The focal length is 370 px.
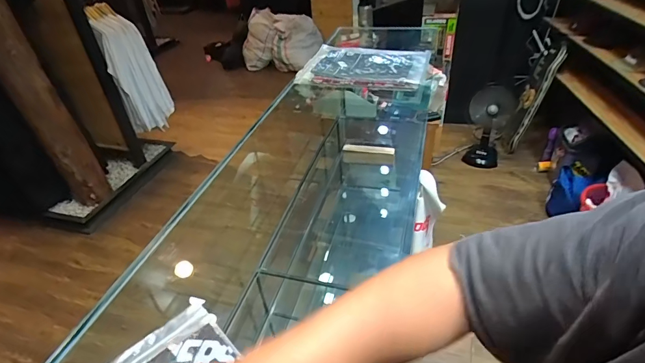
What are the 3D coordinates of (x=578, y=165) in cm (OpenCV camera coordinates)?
(159.0, -9.9, 230.1)

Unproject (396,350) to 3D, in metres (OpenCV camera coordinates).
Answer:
(0.072, 0.165, 0.360)

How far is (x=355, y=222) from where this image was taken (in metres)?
1.881

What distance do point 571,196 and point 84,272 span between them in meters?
3.005

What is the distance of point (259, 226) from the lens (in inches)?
91.70

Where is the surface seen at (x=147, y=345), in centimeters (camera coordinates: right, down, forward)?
(-20.6, 19.3, 43.6)

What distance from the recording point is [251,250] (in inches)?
90.44

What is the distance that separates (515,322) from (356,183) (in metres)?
1.476

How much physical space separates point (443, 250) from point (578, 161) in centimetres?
240.8

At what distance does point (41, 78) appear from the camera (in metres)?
2.190

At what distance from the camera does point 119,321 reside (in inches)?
72.99

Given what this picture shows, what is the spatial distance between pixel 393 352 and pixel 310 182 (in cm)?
153.9

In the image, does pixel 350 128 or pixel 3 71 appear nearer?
pixel 350 128

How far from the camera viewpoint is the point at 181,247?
91.43 inches

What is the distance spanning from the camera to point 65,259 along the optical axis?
7.835ft

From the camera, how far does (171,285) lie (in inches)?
90.03

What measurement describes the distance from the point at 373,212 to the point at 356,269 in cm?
35.1

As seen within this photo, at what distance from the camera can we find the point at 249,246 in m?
2.310

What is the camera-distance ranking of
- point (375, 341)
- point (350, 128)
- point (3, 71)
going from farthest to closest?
1. point (3, 71)
2. point (350, 128)
3. point (375, 341)

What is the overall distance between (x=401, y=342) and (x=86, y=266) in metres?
2.535

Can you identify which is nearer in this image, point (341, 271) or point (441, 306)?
point (441, 306)

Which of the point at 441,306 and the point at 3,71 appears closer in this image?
the point at 441,306

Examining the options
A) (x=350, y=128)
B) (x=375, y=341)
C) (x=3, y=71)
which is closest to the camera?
(x=375, y=341)
